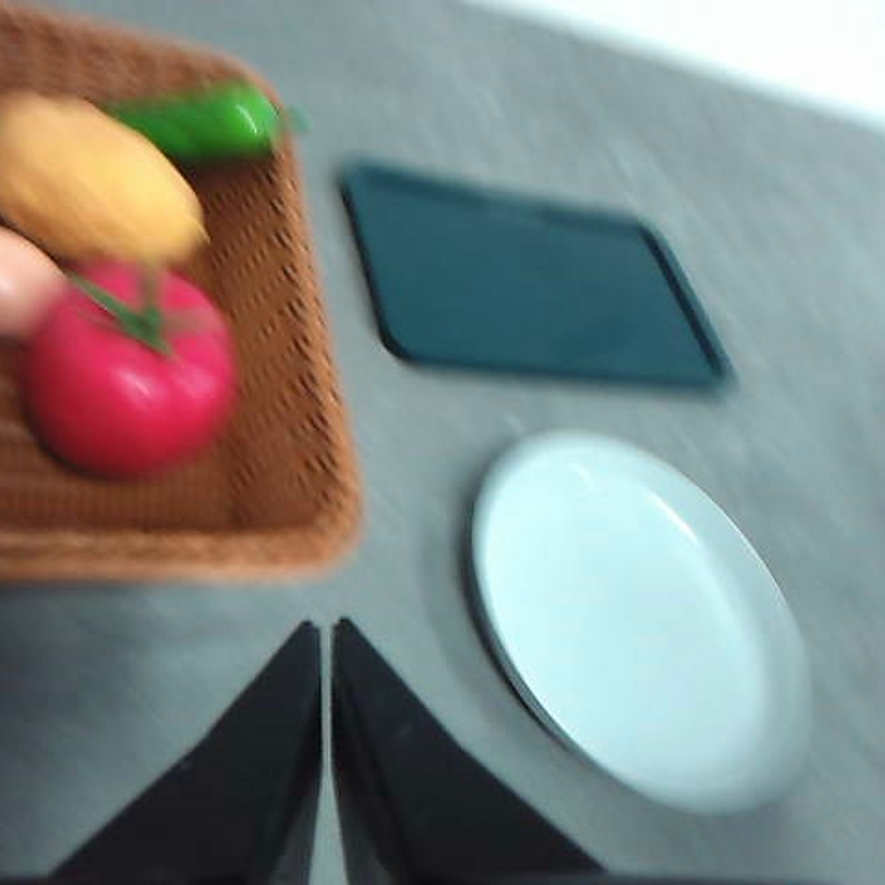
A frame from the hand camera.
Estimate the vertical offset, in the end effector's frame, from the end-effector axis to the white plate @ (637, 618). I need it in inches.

Down 6.2 inches

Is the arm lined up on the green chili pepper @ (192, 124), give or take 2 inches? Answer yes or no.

No

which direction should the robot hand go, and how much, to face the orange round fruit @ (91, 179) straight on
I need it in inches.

Left 3.9 inches; up 2.0 inches

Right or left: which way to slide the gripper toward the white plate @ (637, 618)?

Right

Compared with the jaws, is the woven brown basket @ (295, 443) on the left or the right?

Left

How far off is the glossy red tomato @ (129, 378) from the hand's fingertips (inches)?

7.2 inches

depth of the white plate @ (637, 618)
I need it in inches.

16.5 inches

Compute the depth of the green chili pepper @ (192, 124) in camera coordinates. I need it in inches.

15.7 inches

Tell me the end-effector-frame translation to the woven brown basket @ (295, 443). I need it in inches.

Left 0.5 inches; down 1.9 inches; forward 8.3 inches

